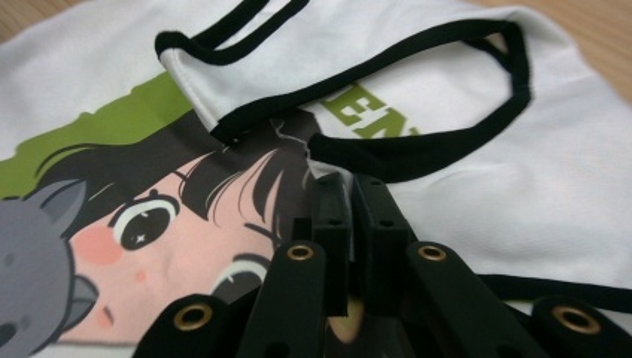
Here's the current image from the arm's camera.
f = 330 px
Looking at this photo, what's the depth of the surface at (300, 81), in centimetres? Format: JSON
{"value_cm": 15.4}
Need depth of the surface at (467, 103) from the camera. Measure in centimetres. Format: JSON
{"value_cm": 15.2}
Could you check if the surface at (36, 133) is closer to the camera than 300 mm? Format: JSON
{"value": true}
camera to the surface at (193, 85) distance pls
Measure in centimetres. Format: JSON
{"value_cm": 10.7}
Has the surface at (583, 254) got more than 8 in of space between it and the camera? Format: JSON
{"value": false}
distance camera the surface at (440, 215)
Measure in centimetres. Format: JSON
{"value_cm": 12.1}
